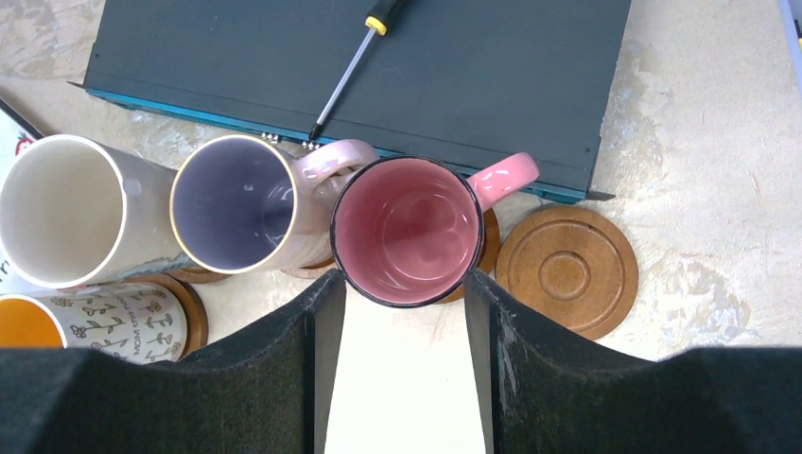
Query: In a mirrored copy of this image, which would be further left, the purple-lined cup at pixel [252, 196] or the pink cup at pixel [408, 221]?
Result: the pink cup
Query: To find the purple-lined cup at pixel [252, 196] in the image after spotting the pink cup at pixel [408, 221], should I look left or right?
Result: left
